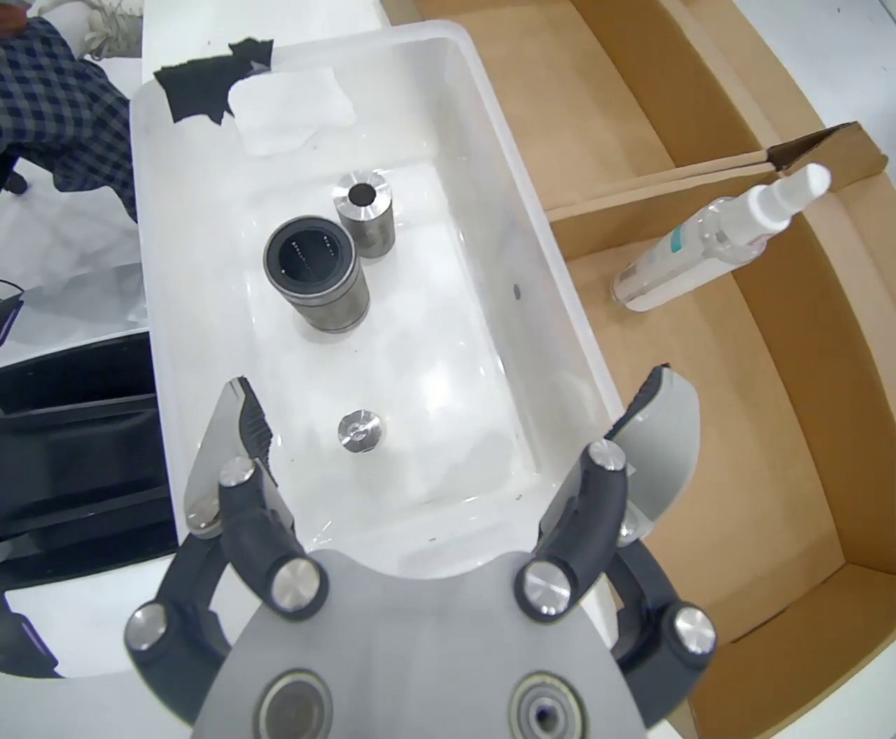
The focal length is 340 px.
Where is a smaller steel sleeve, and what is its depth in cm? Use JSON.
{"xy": [364, 215], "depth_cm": 21.3}
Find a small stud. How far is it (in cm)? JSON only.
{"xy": [361, 432], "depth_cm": 19.0}
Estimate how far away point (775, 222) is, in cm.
14.7
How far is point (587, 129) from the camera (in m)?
0.293
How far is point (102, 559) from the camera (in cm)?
42.0
